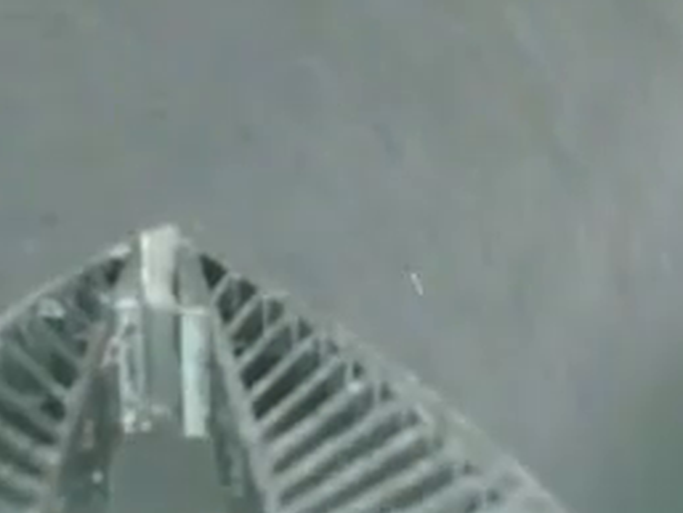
From the camera, how far is the spot at (644, 357)? Answer: about 0.237 meters
Can you tell how far the spot at (94, 213) is from the camera? Answer: about 0.222 meters
Where along the depth axis is the spot at (530, 160), counting from the camera? Answer: about 0.221 meters
Measure the straight-line distance from the spot at (94, 213) to the spot at (644, 357). Answer: about 0.108 meters
What's the camera depth reading for the spot at (17, 110)? Answer: about 0.214 meters
